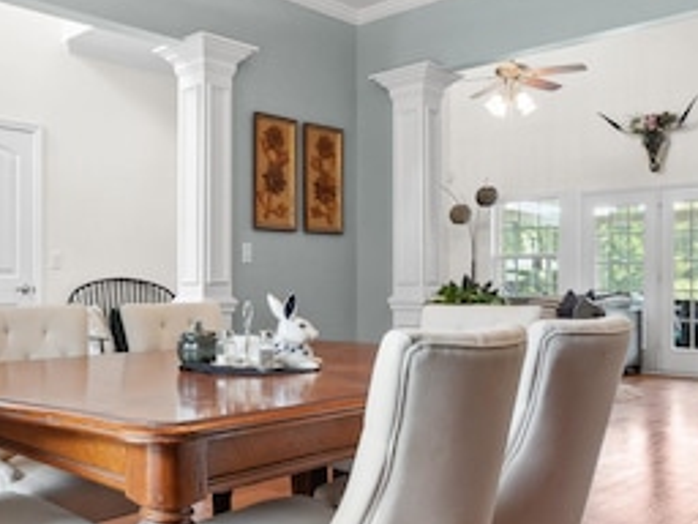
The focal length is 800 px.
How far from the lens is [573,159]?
9.47 metres

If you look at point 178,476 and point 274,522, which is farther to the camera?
point 274,522

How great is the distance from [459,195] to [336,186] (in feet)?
17.1

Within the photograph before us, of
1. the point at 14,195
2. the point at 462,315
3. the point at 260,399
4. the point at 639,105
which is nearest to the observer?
the point at 260,399

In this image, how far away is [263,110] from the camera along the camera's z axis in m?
4.58

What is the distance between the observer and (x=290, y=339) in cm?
228

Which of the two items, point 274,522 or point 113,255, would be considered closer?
point 274,522

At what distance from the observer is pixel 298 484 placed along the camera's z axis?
2.78 metres

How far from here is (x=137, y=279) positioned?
6051 mm

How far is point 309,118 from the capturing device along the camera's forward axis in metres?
4.89

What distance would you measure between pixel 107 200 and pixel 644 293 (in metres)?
5.83

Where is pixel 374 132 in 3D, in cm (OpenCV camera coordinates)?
(13, -82, 517)

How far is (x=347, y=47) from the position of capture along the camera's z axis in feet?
17.0

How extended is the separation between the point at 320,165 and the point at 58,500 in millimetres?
3207

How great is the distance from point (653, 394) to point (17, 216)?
217 inches

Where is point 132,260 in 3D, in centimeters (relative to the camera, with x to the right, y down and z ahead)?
(-171, -1, 604)

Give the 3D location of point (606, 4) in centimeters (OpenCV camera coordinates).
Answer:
(124, -129, 428)

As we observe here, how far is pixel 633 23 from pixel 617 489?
2256 mm

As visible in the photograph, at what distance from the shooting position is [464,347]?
1310 mm

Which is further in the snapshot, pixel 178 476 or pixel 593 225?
pixel 593 225

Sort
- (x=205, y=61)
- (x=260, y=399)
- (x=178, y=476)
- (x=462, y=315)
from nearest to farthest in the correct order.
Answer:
(x=178, y=476)
(x=260, y=399)
(x=462, y=315)
(x=205, y=61)

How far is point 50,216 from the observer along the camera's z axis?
547cm

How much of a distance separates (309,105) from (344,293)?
1193mm
